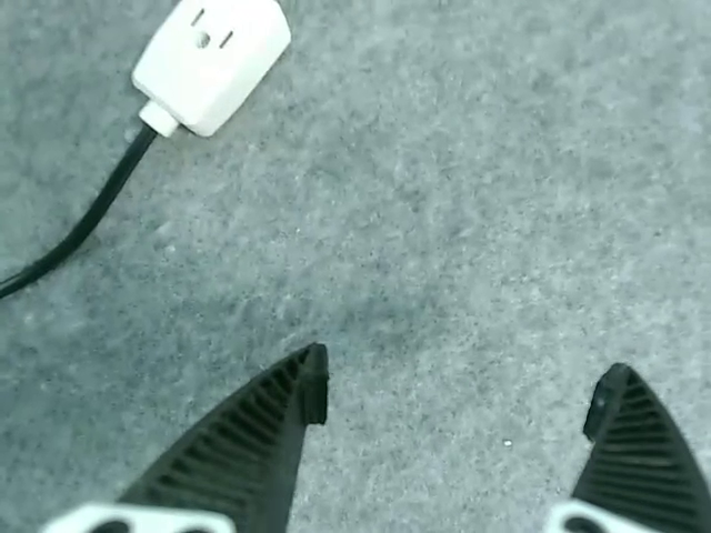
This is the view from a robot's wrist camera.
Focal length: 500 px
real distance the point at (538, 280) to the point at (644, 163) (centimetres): 5
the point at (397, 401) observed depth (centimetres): 17
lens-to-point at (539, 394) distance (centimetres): 17
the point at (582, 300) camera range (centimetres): 17
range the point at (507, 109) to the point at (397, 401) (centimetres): 11
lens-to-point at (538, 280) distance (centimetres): 17
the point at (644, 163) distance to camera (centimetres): 17
